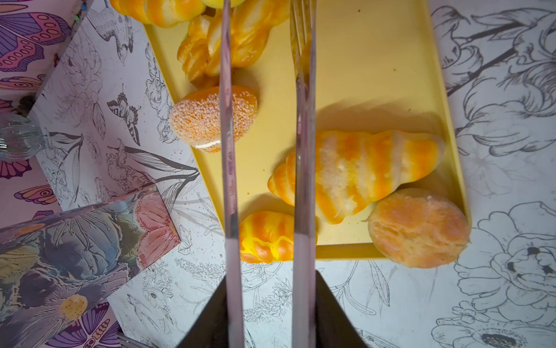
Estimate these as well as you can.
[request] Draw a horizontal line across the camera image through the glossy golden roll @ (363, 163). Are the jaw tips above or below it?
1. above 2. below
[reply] 2
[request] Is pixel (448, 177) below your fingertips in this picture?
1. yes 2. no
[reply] 2
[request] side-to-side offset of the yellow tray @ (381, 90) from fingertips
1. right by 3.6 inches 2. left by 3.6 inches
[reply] 1
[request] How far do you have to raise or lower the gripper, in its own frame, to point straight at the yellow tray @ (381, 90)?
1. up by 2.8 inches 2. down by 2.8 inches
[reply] 1
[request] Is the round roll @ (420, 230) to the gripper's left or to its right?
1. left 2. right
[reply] 2
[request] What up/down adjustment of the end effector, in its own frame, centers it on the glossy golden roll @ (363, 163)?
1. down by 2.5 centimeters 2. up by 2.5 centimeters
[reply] 2
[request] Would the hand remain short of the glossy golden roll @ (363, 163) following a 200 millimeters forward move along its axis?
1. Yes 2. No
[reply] 2
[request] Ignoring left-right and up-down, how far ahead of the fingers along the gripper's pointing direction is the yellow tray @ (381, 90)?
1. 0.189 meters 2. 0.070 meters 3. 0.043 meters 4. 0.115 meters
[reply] 4
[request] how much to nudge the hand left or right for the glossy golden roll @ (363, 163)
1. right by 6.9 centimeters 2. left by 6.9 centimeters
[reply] 1
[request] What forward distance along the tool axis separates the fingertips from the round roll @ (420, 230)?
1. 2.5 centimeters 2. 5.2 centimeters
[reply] 2
